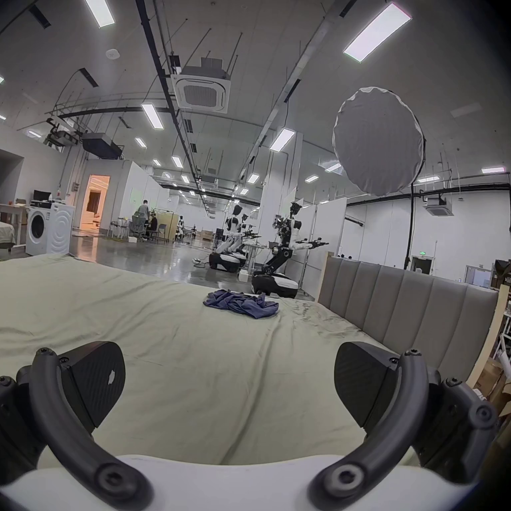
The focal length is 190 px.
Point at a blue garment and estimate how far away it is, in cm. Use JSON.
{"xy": [243, 304], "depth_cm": 84.0}
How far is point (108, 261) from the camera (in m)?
3.09
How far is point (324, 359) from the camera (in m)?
0.51
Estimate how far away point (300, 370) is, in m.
0.44
